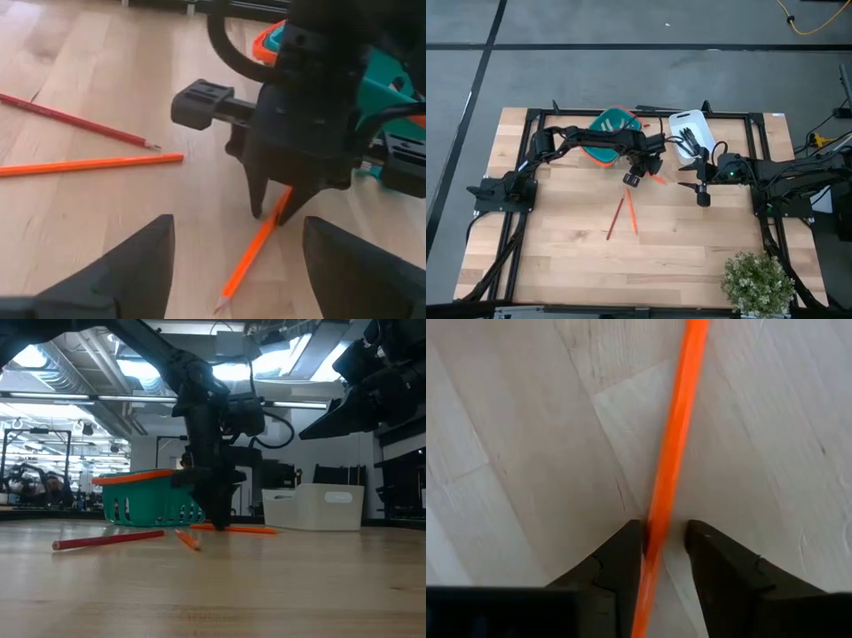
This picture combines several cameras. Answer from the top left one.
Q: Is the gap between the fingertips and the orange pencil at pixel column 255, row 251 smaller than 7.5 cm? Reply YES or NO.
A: NO
